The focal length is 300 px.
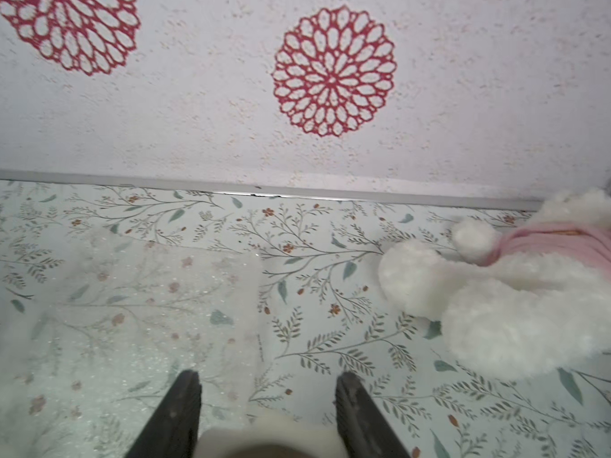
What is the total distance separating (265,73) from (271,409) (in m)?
0.399

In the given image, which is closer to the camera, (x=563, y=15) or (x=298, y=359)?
(x=298, y=359)

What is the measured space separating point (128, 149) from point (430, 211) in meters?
0.534

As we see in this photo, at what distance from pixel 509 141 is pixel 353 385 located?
530 millimetres

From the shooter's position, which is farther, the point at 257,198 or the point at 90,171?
the point at 90,171

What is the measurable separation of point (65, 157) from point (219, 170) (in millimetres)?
303

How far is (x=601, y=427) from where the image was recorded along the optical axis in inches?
13.45

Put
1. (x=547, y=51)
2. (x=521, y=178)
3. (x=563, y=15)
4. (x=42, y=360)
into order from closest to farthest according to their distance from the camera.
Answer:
(x=42, y=360) → (x=563, y=15) → (x=547, y=51) → (x=521, y=178)

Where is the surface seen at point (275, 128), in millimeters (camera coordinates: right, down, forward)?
(-52, -153, 487)

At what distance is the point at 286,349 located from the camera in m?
0.355

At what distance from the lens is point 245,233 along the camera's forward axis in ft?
1.510

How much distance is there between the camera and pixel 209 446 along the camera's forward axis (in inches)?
3.11

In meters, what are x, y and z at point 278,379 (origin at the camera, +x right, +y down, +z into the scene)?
(-0.032, 0.154, 0.334)

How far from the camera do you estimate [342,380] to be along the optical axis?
0.094m

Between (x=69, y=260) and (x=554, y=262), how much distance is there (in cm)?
60.0

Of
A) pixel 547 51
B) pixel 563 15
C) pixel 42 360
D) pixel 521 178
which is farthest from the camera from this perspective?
pixel 521 178

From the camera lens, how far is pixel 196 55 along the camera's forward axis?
0.405 meters

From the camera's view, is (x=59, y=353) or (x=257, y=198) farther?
(x=257, y=198)

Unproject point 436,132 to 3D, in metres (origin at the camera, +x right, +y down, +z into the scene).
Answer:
(0.197, -0.139, 0.490)

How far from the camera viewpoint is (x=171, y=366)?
1.087 feet

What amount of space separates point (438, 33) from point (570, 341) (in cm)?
33.6

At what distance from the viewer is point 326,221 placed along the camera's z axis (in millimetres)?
487

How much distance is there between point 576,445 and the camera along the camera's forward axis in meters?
0.330
